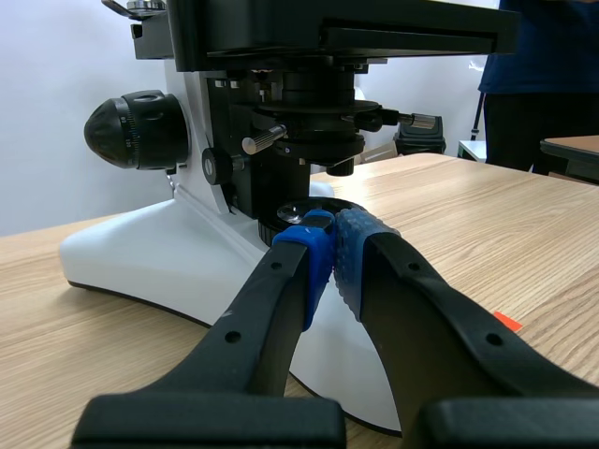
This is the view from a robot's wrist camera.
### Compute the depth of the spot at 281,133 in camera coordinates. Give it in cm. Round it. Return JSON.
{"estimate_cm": 16}

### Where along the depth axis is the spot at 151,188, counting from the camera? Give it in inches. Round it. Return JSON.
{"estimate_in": 51}

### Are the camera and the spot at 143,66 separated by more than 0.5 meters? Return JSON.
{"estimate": true}

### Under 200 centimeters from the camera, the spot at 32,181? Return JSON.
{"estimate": true}

